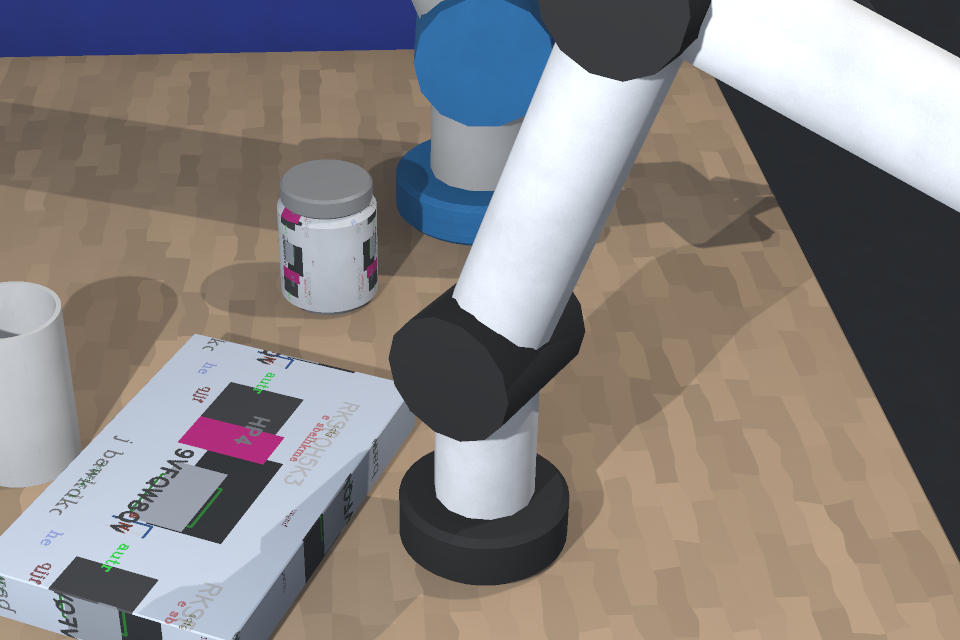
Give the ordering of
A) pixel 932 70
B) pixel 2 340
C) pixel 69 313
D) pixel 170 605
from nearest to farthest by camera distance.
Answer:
pixel 932 70, pixel 170 605, pixel 2 340, pixel 69 313

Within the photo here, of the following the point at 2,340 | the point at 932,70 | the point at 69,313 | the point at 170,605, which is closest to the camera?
the point at 932,70

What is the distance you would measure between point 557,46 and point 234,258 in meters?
0.529

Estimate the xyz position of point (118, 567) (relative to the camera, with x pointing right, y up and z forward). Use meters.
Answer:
(-0.198, -0.136, 0.888)

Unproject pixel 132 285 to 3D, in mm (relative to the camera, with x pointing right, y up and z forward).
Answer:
(-256, 25, 1195)

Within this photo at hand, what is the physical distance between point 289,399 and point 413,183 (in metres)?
0.294

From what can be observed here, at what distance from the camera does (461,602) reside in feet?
3.014

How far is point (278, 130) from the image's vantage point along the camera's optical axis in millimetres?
1412

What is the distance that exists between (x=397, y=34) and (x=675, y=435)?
64.3 cm

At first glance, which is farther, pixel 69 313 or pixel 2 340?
pixel 69 313

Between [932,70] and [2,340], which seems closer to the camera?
[932,70]

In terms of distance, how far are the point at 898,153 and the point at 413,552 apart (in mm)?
385

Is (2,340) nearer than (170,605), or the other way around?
(170,605)

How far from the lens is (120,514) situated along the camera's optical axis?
0.926 metres

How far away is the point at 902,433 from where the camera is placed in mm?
2584

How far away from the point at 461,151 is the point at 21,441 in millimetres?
422

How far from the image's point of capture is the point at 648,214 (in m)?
1.300

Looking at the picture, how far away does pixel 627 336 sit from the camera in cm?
115.1

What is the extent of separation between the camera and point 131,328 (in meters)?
1.147

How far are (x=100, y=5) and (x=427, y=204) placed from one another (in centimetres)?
45.9

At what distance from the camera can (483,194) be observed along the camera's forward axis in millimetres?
1249

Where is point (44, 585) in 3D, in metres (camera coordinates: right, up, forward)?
(-0.235, -0.143, 0.875)

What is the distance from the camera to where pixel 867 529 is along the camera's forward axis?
0.979 metres
